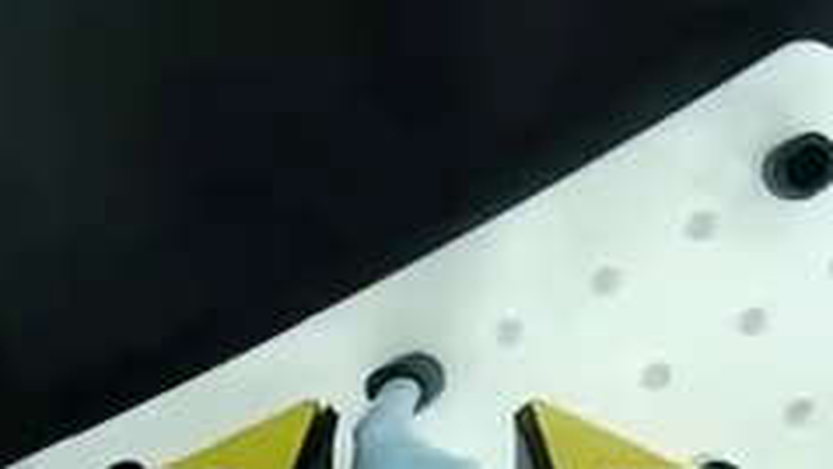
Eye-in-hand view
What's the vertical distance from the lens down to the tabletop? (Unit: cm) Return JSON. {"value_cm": 14.1}
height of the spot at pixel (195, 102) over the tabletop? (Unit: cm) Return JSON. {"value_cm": 0.0}
